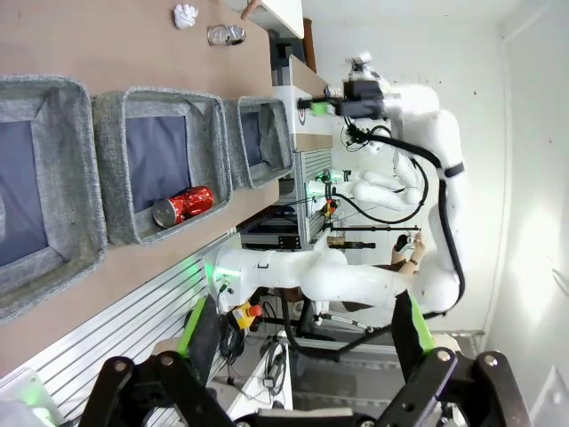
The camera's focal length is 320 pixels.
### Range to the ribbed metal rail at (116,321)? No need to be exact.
0.6 m

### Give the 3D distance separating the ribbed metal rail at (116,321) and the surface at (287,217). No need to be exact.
2.0 m

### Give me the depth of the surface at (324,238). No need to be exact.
2.4 m

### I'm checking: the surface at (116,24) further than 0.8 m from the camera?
Nope

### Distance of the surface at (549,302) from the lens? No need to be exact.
1.9 m

